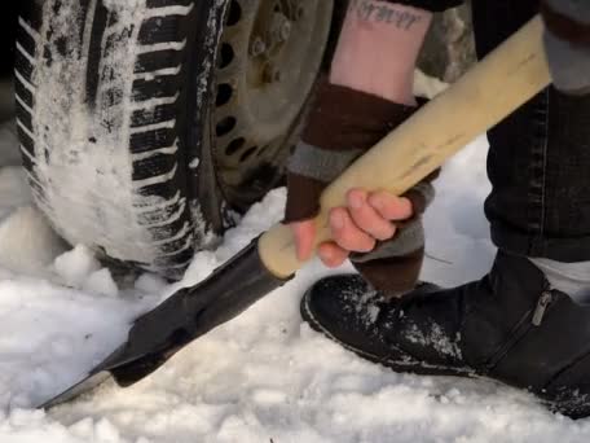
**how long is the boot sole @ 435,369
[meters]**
0.29

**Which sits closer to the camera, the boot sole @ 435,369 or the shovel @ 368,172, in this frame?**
shovel

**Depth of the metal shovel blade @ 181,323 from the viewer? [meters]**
1.36

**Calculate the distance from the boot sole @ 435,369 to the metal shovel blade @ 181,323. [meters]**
0.26

